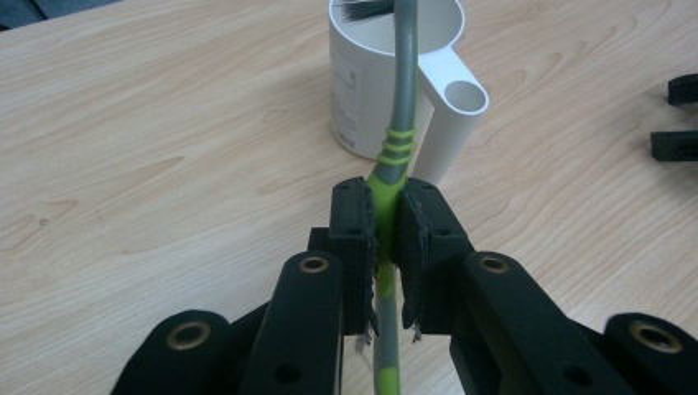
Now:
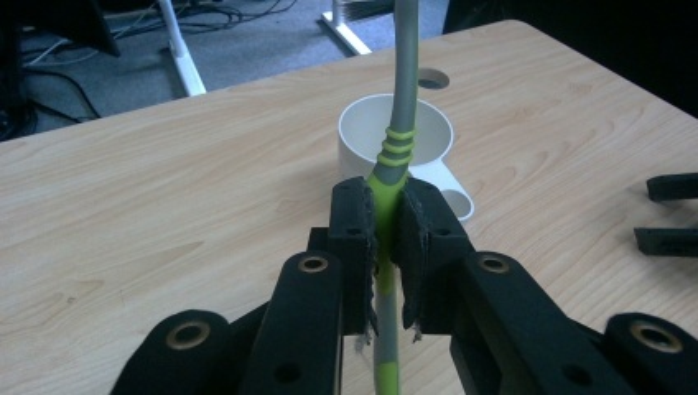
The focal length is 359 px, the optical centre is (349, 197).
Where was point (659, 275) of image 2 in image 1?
[670, 182]
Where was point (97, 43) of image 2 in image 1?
out of view
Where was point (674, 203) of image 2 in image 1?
[693, 106]
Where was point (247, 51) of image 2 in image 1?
out of view
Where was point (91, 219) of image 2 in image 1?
[54, 135]
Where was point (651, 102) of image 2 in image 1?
out of view
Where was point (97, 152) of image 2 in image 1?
[51, 59]
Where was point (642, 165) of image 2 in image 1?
[664, 66]
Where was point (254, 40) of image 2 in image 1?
out of view
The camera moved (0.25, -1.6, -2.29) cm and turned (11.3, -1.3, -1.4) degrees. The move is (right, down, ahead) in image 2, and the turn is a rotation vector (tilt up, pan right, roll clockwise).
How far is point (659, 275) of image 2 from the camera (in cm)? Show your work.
Match in image 1: (670, 182)
Lens distortion: small
Corrected for the turn = (670, 182) rotated by (-11.3, 1.3, 1.4) degrees = (689, 262)
Disparity in x = 689 - 659 = 30 px
Pixels from centre = 689 - 349 = 340 px
Depth = (focal length * move right - pixels from centre * move ahead) / disparity = (359 * 0.25 - 340 * (-2.29)) / 30 = (89.75 - (-778.6)) / 30 = 868.35 / 30 = 28.9 cm
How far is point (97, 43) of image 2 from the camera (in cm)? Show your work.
Match in image 1: out of view, so can't triangulate
Depth by eye: about 129.0 cm
